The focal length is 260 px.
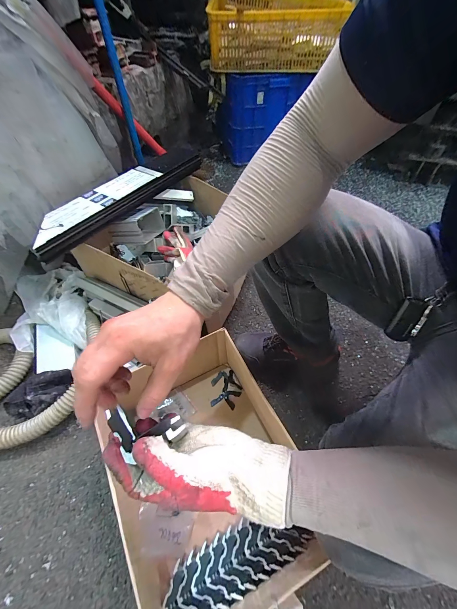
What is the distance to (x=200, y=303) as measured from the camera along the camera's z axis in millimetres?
262

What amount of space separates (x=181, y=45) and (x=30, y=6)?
124.5 cm

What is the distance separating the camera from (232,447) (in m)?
0.266

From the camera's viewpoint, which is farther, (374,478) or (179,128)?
(179,128)

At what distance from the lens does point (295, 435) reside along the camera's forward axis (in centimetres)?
61.7

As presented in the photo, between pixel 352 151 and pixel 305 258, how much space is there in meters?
0.135

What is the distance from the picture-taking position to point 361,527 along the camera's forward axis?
217 mm

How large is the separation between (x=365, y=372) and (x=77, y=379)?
729mm

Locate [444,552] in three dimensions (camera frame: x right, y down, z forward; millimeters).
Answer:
(164, 188, 195)

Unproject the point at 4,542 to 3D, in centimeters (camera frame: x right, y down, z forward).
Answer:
(-44.9, 47.7, 51.3)

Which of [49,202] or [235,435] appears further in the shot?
[49,202]

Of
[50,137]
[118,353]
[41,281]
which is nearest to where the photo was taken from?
[118,353]

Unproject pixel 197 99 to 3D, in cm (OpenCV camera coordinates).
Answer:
(-16.8, -112.0, 140.1)

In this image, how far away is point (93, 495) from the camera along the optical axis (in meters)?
0.553

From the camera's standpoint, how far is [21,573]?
48.7 cm

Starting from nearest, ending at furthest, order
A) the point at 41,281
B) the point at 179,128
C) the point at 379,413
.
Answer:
1. the point at 379,413
2. the point at 41,281
3. the point at 179,128

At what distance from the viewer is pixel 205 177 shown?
139.8cm

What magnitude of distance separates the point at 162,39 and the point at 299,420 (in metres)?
2.110

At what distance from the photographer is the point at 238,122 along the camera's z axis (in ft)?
4.275

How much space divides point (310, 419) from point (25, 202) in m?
0.902

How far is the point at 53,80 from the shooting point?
640mm

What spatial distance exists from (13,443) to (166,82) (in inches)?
52.96

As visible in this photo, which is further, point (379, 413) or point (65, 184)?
point (65, 184)
